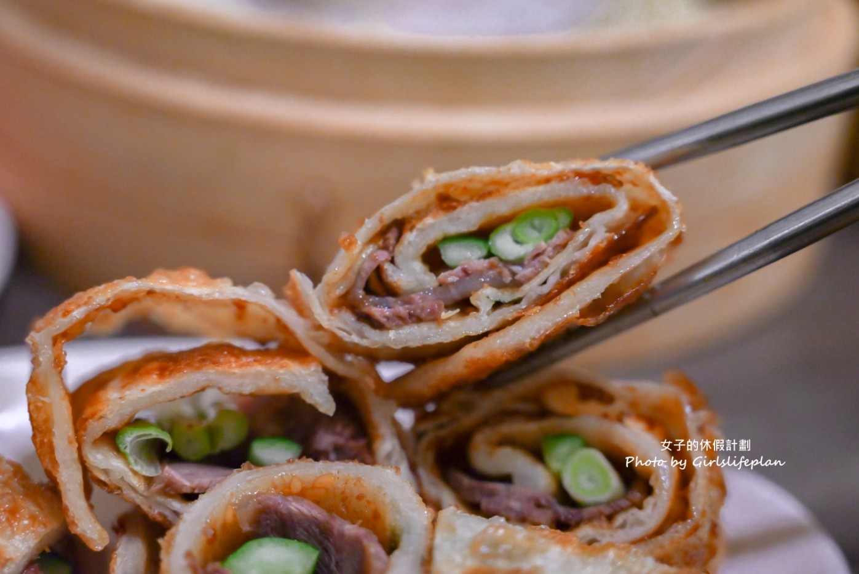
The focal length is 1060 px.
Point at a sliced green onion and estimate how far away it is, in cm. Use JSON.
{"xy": [591, 478], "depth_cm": 16.1}
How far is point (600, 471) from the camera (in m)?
0.161
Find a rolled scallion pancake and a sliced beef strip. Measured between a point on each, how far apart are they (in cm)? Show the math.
Rolled scallion pancake: pixel (489, 266), depth ≈ 14.9 cm
Sliced beef strip: pixel (446, 286), depth ≈ 15.0 cm
Gap in the image plane ≈ 0.7 cm
Depth gap = 15.0 - 14.9 = 0.1 cm
Total distance = sqrt(gap in the image plane^2 + depth gap^2) = sqrt(0.7^2 + 0.1^2) = 0.7 cm
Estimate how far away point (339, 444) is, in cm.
15.9
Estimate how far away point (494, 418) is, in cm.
17.1
